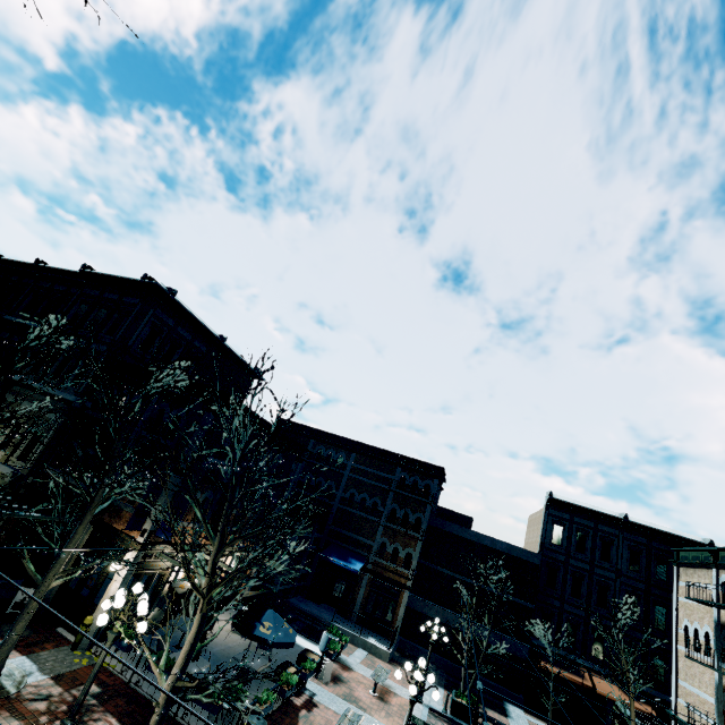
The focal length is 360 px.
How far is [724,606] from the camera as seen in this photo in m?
16.8

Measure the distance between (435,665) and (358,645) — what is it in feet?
20.8

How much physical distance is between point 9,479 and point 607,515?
3575 centimetres

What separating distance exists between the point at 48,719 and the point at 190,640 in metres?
4.84

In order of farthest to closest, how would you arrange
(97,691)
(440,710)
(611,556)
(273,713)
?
(611,556) → (440,710) → (273,713) → (97,691)

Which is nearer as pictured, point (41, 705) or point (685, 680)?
point (41, 705)

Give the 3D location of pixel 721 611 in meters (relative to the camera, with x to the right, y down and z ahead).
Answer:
(18.11, 12.56, 18.31)

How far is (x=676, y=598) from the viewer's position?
71.8 feet

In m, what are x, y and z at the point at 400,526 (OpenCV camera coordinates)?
(2.86, 12.35, 27.34)

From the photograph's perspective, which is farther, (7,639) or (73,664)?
(73,664)

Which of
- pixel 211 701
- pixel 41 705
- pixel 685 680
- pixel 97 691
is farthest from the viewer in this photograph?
pixel 685 680

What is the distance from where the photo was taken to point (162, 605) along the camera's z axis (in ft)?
50.0

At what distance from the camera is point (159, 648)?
1281 centimetres

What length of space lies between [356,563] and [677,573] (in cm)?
2022

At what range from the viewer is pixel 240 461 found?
9.71 meters

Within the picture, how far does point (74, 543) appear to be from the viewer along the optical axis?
11.0 m

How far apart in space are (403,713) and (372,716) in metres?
2.25

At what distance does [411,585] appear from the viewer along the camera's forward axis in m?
26.2

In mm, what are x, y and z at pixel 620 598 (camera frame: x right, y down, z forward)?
(17896, 16401, 25172)

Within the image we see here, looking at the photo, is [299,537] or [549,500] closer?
[299,537]

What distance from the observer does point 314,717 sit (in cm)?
1355

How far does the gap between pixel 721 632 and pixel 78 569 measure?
28.2m

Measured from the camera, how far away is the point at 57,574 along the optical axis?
10711 mm
